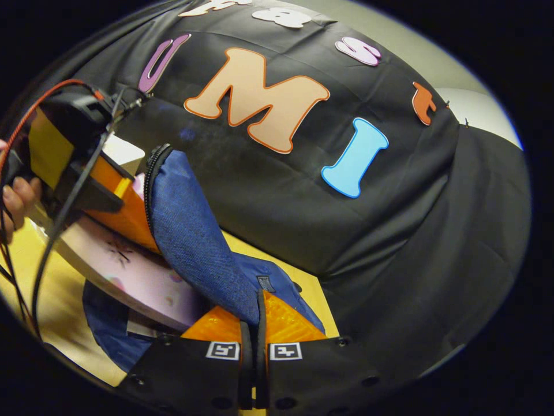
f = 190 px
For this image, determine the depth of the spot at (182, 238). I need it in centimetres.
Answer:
7.6 centimeters.
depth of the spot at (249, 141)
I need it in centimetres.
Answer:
51.6 centimeters.
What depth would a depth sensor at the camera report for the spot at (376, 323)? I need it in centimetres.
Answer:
63.8 centimeters.
